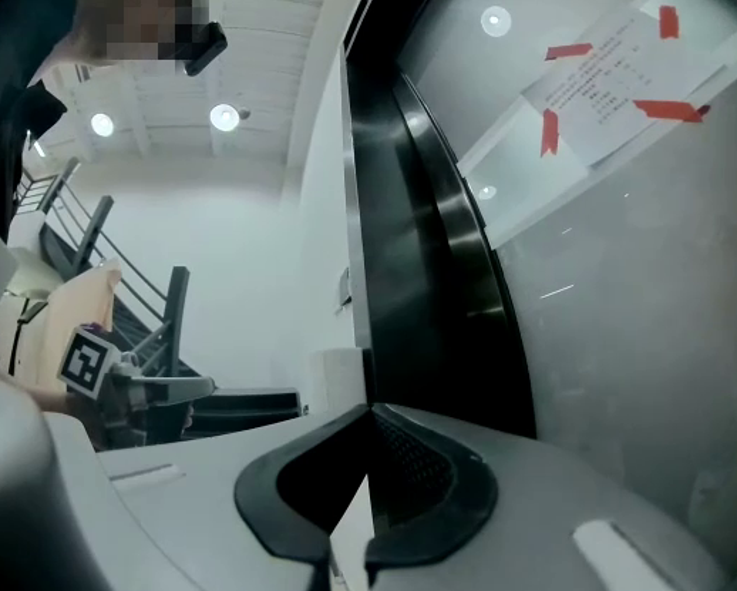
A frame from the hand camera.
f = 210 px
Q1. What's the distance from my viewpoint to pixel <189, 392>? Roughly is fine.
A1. Looks like 19 cm.

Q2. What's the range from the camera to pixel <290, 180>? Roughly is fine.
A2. Close to 428 cm.

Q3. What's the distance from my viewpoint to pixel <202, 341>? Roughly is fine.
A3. I'd say 280 cm.

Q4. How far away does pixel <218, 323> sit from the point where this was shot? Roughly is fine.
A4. Its depth is about 297 cm.

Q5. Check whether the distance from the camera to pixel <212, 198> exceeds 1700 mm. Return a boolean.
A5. true

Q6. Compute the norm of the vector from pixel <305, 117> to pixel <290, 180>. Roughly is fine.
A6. Looks like 139 cm.

